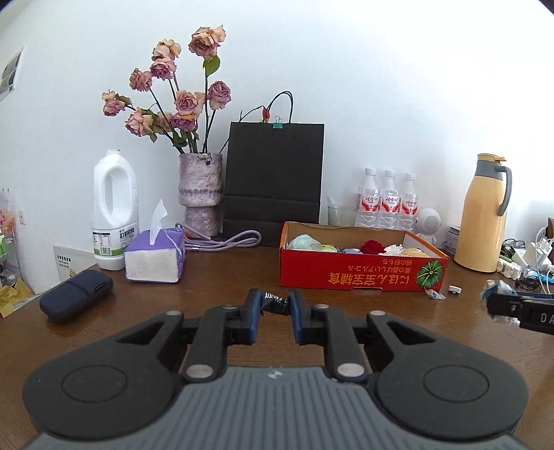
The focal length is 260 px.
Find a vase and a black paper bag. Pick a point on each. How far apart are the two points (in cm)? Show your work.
Vase: at (199, 172), depth ≈ 65.9 cm
Black paper bag: at (274, 166), depth ≈ 64.6 cm
Offset across the image ≈ 20.0 cm
Depth offset = 65.9 - 64.6 = 1.3 cm
Straight-line distance = sqrt(offset across the image^2 + depth offset^2) = sqrt(20.0^2 + 1.3^2) = 20.0 cm
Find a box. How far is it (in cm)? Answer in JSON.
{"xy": [301, 269], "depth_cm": 43.8}
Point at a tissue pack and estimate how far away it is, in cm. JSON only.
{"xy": [160, 261], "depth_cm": 41.3}
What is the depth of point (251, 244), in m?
0.66
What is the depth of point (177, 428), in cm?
3.8
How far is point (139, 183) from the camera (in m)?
0.80
